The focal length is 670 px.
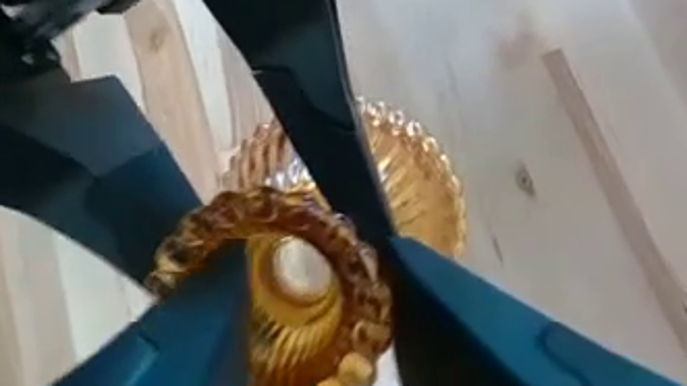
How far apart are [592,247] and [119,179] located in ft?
1.042

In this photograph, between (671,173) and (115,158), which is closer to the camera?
(115,158)

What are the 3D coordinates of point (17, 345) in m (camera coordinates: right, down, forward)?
(-0.229, 0.107, 0.455)

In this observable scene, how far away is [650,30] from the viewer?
0.401m

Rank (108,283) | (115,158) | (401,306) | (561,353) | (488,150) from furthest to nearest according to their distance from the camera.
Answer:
(108,283), (488,150), (115,158), (401,306), (561,353)

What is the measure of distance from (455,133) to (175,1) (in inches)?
8.92

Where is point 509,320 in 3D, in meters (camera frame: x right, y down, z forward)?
(0.018, 0.014, 0.080)

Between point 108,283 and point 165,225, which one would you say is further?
point 108,283

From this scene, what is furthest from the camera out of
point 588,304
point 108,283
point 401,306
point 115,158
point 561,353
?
point 108,283

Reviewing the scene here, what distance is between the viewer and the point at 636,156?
0.389m

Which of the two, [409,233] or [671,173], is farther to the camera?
[671,173]

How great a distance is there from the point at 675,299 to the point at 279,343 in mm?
318

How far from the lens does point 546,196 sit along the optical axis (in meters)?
0.396

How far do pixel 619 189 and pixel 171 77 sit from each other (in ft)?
0.968

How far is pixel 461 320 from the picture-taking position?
0.081 meters

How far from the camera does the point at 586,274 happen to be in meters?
0.383

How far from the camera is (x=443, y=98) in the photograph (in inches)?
16.57

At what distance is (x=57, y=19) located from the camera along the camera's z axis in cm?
12.8

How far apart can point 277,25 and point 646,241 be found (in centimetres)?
32.3

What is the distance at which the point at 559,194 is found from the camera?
0.394 meters

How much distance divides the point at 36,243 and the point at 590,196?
36.7 cm

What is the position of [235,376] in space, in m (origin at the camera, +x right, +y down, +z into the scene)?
(-0.013, 0.021, 0.078)

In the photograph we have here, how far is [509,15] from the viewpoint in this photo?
42.1cm
